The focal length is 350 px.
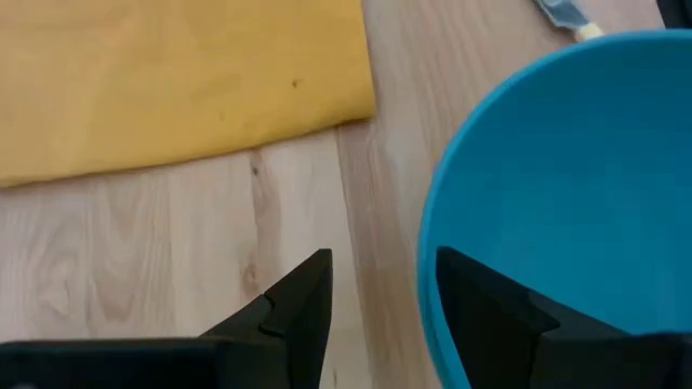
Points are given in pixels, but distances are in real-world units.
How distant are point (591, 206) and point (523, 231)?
3.1cm

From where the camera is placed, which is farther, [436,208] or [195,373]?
[436,208]

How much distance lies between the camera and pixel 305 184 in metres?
0.184

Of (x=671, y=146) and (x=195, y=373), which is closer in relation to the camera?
(x=195, y=373)

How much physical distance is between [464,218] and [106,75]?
20.3cm

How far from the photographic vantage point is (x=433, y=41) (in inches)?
7.53

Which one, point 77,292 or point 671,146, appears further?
point 77,292

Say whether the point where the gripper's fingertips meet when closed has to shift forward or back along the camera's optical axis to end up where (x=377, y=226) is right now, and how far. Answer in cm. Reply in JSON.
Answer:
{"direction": "forward", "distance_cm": 6.9}

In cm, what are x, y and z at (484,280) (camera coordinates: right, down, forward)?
(3.1, 1.9, 8.1)

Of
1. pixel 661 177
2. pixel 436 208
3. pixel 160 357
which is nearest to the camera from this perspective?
pixel 160 357

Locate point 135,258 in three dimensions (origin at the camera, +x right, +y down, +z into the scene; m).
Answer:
(-0.113, 0.032, 0.184)

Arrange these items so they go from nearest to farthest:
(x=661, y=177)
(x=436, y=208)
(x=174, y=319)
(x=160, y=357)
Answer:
(x=160, y=357)
(x=436, y=208)
(x=661, y=177)
(x=174, y=319)

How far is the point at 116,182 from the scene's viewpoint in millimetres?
191

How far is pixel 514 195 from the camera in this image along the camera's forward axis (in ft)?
0.479

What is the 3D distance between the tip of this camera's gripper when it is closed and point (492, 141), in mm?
60

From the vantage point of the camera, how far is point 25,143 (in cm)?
18.7

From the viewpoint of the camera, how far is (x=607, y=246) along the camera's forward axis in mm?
152

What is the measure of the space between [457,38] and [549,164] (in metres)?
0.091

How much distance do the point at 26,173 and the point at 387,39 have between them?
20.7 centimetres

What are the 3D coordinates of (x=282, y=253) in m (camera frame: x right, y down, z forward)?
(-0.034, 0.028, 0.180)

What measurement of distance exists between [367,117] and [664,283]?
0.499 ft

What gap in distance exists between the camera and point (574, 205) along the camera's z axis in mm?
151

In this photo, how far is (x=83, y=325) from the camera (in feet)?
0.593

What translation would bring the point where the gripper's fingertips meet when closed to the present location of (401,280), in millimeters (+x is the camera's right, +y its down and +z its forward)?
(16, 21, 65)

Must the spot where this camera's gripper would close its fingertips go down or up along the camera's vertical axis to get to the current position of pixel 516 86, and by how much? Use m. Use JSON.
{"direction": "up", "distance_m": 0.056}

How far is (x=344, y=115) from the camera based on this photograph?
0.181m
